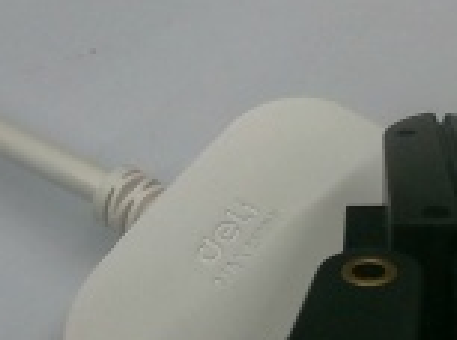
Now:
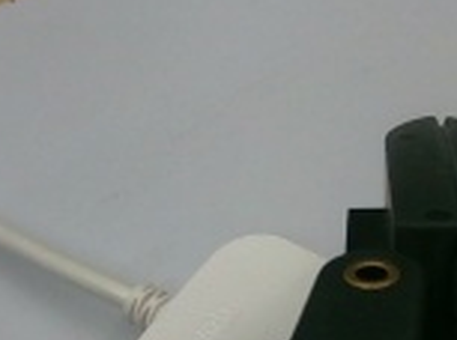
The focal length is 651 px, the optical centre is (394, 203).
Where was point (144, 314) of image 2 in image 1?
[125, 211]
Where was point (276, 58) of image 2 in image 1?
out of view
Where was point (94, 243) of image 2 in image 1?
[58, 112]
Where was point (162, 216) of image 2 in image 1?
[155, 80]
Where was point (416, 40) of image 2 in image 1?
out of view
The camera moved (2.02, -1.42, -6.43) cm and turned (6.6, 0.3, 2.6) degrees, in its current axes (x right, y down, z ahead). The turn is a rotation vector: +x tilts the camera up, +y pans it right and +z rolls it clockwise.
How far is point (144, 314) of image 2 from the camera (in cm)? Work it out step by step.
In image 1: (125, 211)
Lens distortion: small
Without the rotation = (125, 211) rotated by (-6.6, -0.3, -2.6) degrees = (121, 299)
Parallax in x = 121 − 144 = -23 px
Pixels from centre = 121 − 394 = -273 px
Depth = (focal length × move right − pixels from centre × move ahead) / parallax = (651 × 2.02 − (-273) × (-6.43)) / (-23) = (1315.02 − 1755.39) / (-23) = -440.37 / (-23) = 19.1 cm
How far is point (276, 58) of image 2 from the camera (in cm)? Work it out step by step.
In image 1: out of view, so can't triangulate
Depth by eye ≈ 28.9 cm
